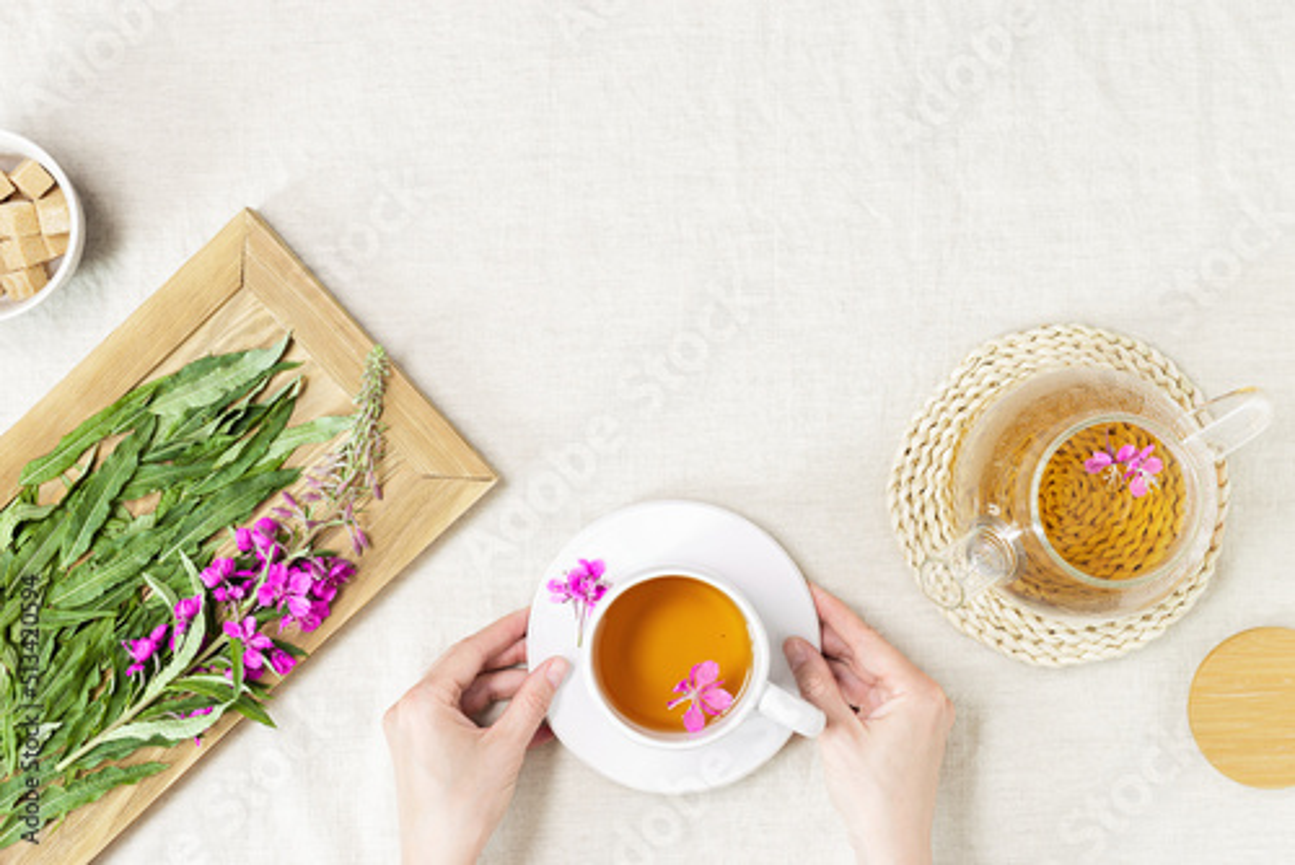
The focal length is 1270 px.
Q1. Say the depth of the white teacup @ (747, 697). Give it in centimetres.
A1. It's roughly 61.6 cm from the lens.

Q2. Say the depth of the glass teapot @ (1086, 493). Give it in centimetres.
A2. It's roughly 60.7 cm from the lens.

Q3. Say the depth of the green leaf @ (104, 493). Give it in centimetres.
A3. It's roughly 67.6 cm from the lens.

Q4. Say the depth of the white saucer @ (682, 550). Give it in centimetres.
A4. It's roughly 68.0 cm from the lens.

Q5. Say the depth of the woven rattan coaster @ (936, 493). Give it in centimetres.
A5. It's roughly 66.7 cm from the lens.

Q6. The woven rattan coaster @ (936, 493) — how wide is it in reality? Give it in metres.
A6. It measures about 0.178 m.

